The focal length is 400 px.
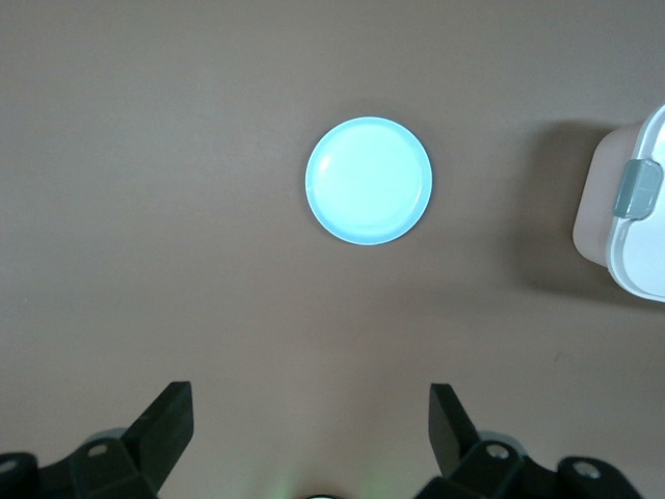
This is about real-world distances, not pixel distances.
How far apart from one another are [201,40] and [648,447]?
958mm

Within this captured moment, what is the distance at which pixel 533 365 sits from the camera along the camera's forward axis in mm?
646

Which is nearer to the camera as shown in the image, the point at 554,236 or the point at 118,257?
the point at 554,236

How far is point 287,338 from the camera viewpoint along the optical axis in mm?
660

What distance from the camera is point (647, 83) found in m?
0.565

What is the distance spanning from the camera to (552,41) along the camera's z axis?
56.3 centimetres

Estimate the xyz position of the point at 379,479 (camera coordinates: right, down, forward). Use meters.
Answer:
(0.077, 0.393, 0.697)

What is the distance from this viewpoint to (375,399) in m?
0.671

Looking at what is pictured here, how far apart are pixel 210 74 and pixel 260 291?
1.110 feet

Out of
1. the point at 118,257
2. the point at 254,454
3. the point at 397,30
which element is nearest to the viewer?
the point at 397,30

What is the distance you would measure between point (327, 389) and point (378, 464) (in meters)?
0.163

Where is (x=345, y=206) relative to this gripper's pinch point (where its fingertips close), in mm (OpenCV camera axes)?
(25, -134, 446)

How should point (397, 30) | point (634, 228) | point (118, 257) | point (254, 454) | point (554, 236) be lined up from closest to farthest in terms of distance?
point (634, 228), point (397, 30), point (554, 236), point (118, 257), point (254, 454)

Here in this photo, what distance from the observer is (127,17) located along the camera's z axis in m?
0.587

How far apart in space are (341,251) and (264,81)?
0.911ft

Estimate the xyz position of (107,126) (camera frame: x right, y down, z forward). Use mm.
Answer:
(-352, -197, 616)

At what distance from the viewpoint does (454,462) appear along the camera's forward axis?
0.118 m

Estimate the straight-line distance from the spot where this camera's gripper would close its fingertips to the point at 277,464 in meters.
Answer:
0.626

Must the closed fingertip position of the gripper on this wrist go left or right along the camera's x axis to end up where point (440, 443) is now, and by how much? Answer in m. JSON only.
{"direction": "right", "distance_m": 0.046}

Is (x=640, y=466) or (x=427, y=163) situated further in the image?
(x=640, y=466)

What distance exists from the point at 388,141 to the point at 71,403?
70.0 cm

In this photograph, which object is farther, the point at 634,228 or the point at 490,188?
the point at 490,188

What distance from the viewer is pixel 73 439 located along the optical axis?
0.714 m

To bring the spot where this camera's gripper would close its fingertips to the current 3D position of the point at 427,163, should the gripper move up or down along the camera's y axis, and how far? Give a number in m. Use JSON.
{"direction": "up", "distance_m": 0.193}

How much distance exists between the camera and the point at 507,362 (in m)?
0.648

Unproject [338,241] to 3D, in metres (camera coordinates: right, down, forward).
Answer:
(0.004, -0.019, 0.628)

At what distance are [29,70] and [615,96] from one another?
0.867 meters
